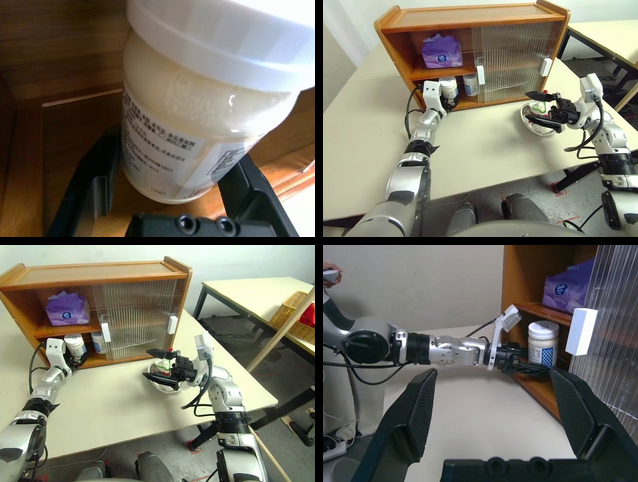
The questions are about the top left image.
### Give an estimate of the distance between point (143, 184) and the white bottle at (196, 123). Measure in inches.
Close to 1.6 inches.

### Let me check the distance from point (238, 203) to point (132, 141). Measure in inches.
That's roughly 1.9 inches.

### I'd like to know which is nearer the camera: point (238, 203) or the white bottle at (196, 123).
I'd say the white bottle at (196, 123).

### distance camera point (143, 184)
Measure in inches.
The depth is 3.1 inches.

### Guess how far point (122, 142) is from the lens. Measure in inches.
Depth: 3.1 inches.

